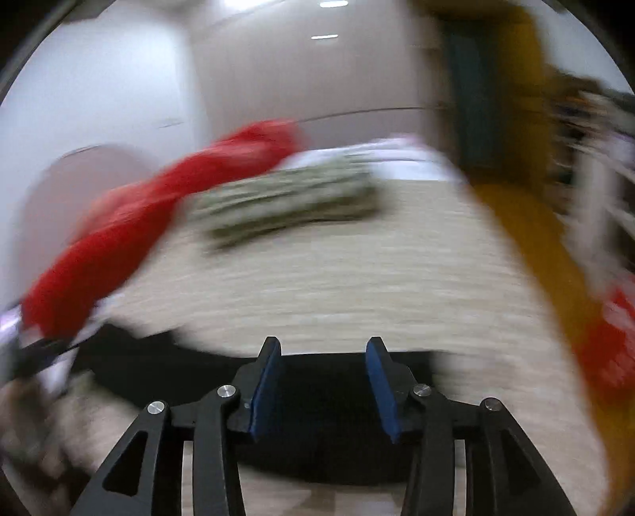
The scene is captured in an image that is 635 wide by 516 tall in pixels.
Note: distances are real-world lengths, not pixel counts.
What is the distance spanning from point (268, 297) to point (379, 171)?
610 millimetres

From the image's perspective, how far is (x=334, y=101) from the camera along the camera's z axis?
1630 mm

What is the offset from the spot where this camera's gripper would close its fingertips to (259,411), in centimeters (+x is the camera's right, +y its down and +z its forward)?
(-2.2, 0.8, -5.5)

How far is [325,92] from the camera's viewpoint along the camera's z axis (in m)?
1.585

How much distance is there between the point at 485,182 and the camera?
1.988 meters

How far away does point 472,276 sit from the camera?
0.902 feet

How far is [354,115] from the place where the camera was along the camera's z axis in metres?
1.688

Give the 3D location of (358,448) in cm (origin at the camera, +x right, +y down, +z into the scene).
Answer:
(3.1, 13.2, 15.9)

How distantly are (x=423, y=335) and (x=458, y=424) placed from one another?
185mm

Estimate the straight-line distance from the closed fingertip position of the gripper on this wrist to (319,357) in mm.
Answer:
119

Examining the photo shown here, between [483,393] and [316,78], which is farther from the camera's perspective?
[316,78]

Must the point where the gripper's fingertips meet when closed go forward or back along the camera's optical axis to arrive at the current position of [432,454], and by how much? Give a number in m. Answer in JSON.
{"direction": "back", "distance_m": 0.079}

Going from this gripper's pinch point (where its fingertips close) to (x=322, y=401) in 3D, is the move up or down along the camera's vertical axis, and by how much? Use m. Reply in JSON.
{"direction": "down", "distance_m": 0.070}

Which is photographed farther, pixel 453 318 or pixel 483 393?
pixel 453 318

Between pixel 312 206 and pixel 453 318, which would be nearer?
pixel 453 318

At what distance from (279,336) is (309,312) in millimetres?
49

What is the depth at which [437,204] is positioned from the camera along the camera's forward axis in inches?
18.54

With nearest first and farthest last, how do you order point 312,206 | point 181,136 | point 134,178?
point 312,206, point 134,178, point 181,136

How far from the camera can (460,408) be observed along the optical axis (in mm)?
69

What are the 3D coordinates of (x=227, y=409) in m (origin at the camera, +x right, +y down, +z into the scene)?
(-0.031, 0.043, 0.070)

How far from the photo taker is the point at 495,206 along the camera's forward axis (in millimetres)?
1588

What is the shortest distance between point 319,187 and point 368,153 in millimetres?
686

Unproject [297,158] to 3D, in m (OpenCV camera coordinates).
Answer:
(-0.120, -0.663, 1.197)

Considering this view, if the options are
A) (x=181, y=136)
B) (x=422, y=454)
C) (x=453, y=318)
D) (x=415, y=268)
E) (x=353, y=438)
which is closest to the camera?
(x=422, y=454)

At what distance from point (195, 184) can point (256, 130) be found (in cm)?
65.1

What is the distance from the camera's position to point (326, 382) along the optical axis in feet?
0.702

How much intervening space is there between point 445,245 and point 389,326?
176 mm
